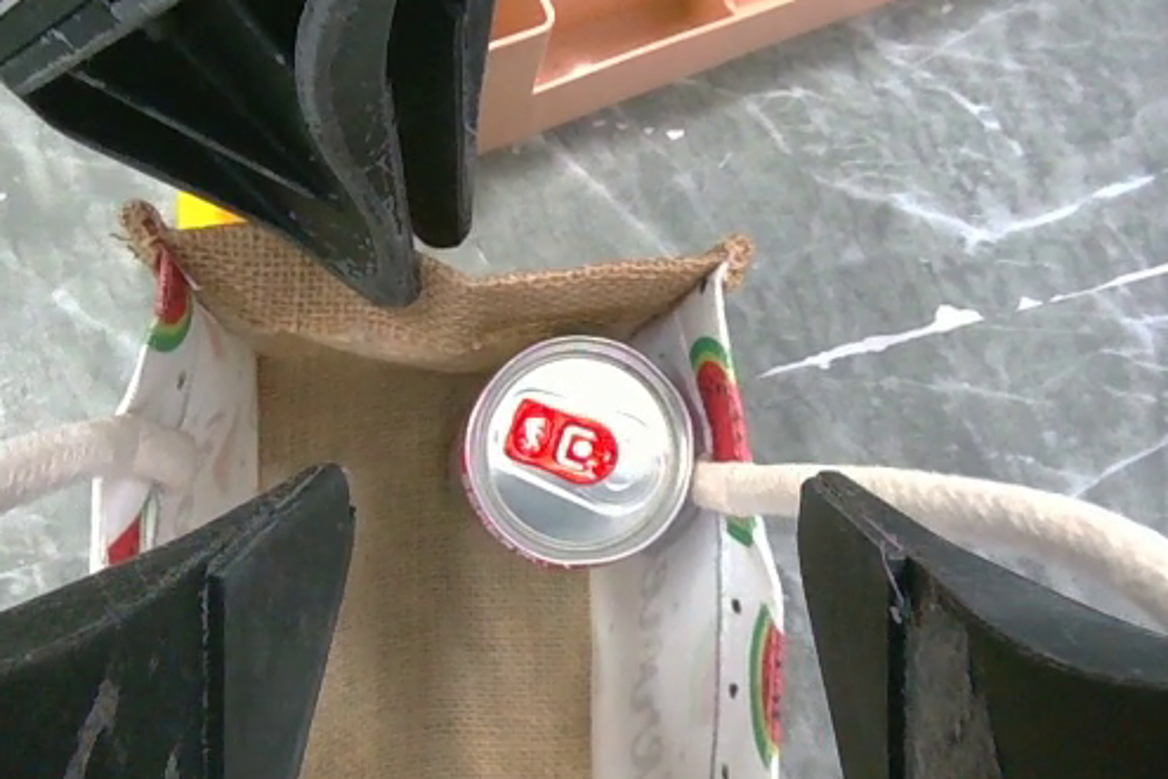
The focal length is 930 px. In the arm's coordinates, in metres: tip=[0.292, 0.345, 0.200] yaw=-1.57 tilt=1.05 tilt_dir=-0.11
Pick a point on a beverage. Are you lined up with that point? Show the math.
Beverage: pixel (579, 444)
Spot straight below the gripper: (546, 488)
Gap right in the image ≈ 0.007 m
Gap up in the image ≈ 0.009 m
Image right, in the arm's axes = (cos(yaw), sin(yaw)) = (cos(-1.57), sin(-1.57)) = (0.001, -1.000)
Image up, in the arm's axes = (-sin(yaw), cos(yaw)) = (1.000, 0.001)
Move = gap right * image right + gap up * image up = 0.007 * (0.001, -1.000) + 0.009 * (1.000, 0.001) = (0.009, -0.007) m
Goal = tip + move = (0.292, 0.345) + (0.009, -0.007) = (0.301, 0.338) m
Distance to move = sqrt(0.009^2 + (-0.007)^2) = 0.011 m
Lined up (within 0.02 m)? 0.011 < 0.02, so yes
